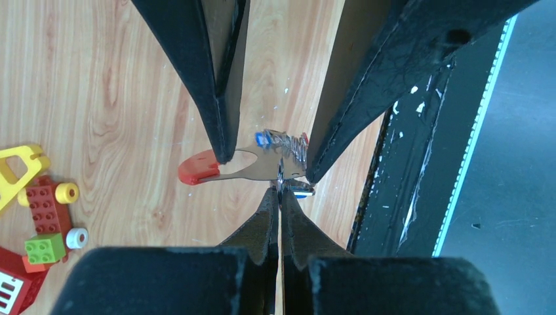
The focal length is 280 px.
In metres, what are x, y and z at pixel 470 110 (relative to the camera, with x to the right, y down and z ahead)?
(0.258, -0.068, 0.387)

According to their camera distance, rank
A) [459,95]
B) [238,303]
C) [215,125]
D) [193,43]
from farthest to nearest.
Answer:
[459,95] > [215,125] > [193,43] > [238,303]

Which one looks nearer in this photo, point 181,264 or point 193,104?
point 181,264

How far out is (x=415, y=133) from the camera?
1.285 feet

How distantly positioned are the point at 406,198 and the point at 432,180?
4.5 cm

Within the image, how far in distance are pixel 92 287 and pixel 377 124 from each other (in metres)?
0.39

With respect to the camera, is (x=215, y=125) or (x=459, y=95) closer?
(x=215, y=125)

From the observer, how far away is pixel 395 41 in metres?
0.06

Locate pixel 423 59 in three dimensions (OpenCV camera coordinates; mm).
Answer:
(32, -23, 64)

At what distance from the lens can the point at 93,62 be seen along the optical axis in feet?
1.18

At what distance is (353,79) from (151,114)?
35.9 centimetres

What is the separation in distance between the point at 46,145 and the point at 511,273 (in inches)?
27.60

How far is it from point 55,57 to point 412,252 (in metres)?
0.56

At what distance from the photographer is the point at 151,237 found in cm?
40.5

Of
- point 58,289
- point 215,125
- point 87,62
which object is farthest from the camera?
point 58,289

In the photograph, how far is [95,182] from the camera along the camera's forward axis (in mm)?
387

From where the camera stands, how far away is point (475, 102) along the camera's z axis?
0.39 meters

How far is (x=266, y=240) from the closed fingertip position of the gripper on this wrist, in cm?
6.9

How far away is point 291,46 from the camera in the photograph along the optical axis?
0.36 m

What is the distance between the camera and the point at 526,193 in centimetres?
41.2

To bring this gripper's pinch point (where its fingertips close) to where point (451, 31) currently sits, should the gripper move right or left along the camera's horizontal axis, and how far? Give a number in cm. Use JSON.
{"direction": "right", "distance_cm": 3.5}

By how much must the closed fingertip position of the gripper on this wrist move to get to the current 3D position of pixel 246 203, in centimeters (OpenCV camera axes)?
(-5.0, 4.4, 25.2)

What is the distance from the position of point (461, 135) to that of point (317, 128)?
0.36 m

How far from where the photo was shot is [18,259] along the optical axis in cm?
39.4

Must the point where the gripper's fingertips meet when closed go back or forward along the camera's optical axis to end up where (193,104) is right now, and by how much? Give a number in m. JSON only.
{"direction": "forward", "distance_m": 0.224}

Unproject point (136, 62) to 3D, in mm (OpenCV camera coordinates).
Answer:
(-188, -125, 361)
